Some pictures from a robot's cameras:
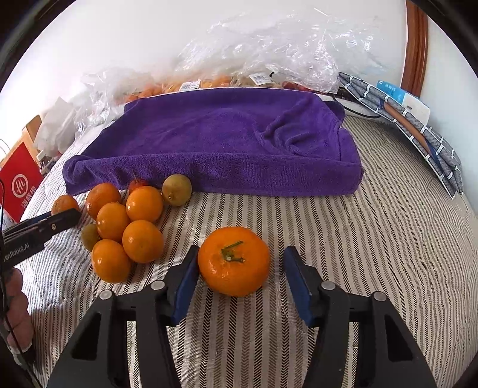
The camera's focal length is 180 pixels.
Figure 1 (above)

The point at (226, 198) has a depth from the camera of 6.3 inches.
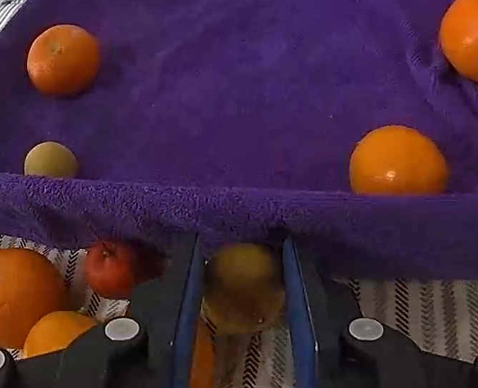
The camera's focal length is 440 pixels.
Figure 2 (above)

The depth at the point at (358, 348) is 3.0 inches.
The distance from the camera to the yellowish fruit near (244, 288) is 4.6 inches.
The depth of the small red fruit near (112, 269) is 5.8 inches.
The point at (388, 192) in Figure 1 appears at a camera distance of 6.3 inches.
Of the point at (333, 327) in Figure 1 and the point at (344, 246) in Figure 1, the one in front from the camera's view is the point at (333, 327) in Figure 1.
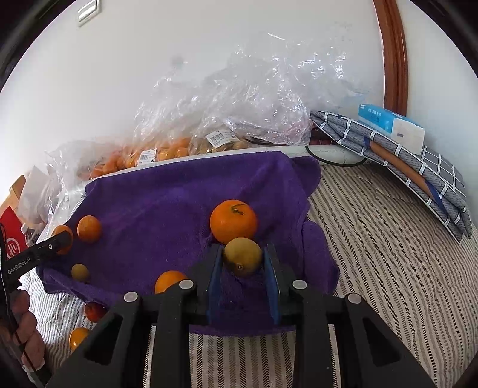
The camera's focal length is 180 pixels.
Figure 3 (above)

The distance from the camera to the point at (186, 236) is 7.3 inches.
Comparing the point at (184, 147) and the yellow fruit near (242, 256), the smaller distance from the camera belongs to the yellow fruit near (242, 256).
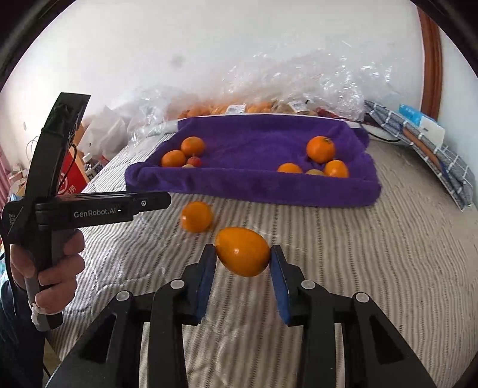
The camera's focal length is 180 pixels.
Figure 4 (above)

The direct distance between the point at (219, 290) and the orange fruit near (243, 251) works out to 2.4 inches.
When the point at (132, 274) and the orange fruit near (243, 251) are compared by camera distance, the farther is the point at (132, 274).
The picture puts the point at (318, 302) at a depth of 2.5 inches.
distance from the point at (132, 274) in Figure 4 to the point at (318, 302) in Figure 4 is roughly 7.1 inches
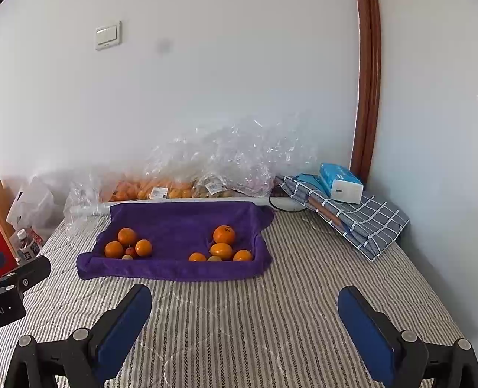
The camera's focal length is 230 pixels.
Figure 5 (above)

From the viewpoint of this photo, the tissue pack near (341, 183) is 20.9 inches away.
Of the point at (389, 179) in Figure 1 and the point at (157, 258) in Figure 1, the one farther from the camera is the point at (389, 179) in Figure 1.
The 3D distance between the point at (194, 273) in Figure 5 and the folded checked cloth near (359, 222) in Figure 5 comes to 14.2 inches.
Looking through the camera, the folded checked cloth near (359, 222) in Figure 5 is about 17.8 inches away.
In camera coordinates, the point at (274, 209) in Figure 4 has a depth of 8.2 inches.
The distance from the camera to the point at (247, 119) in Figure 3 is 11.2 inches.
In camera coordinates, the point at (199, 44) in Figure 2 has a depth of 8.7 inches.
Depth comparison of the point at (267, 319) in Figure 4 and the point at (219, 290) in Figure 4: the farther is the point at (219, 290) in Figure 4.
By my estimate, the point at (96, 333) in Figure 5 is 2.4 inches from the camera.
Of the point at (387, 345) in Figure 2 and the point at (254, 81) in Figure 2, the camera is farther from the point at (254, 81) in Figure 2.
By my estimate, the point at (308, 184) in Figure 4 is 7.5 inches from the camera.
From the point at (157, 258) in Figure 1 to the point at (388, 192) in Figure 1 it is 9.3 inches.
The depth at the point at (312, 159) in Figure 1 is 5.3 inches.
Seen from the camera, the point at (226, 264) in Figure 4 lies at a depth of 4.6 inches.
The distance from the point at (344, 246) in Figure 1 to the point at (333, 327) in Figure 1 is 3.6 inches.
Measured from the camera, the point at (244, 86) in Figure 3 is 11.7 inches away.
